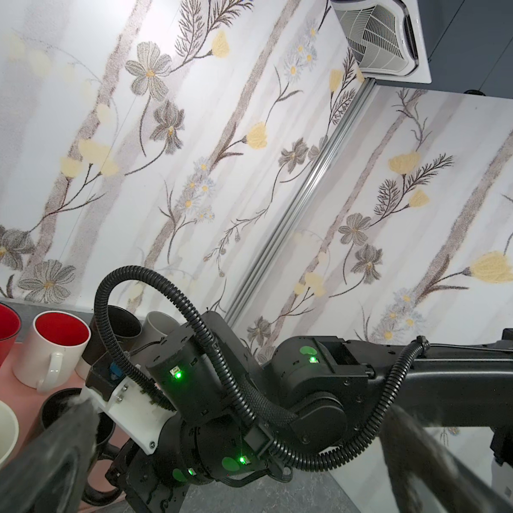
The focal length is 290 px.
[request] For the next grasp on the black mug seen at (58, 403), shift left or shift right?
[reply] left
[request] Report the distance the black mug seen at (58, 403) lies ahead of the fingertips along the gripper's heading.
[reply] 0.168 m
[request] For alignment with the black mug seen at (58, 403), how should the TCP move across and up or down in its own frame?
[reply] 0.208 m to the left, 0.210 m down
